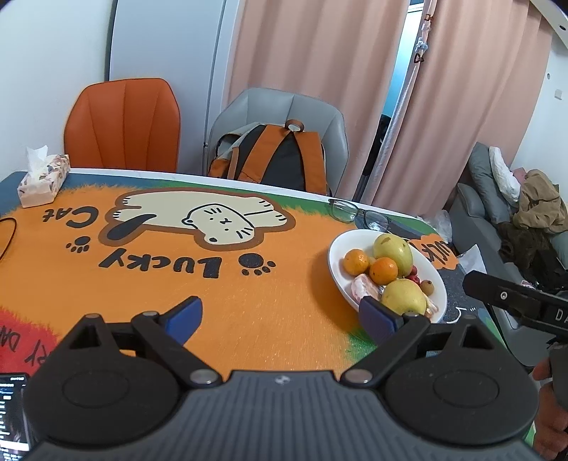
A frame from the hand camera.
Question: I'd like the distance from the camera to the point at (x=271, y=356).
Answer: Estimated at 274mm.

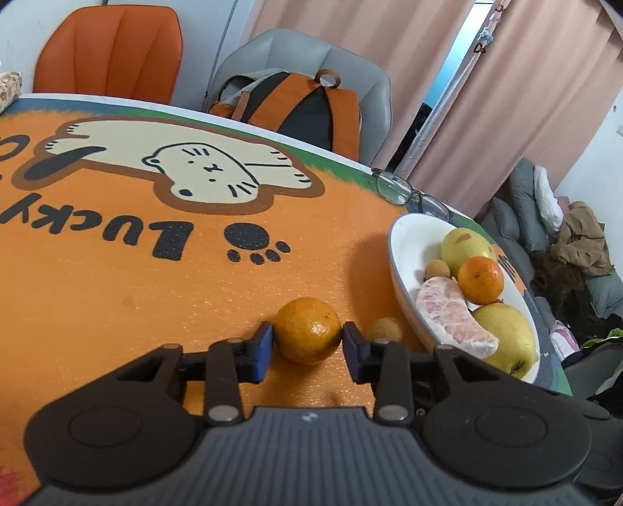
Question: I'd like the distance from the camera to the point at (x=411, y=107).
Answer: Estimated at 1324mm.

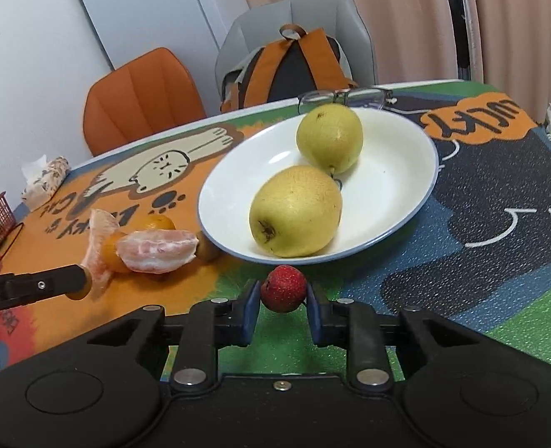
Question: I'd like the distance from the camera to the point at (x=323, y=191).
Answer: Estimated at 192mm.

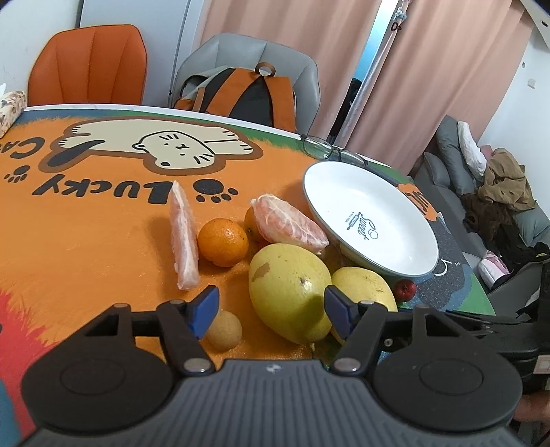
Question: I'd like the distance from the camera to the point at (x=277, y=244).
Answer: Estimated at 197mm.

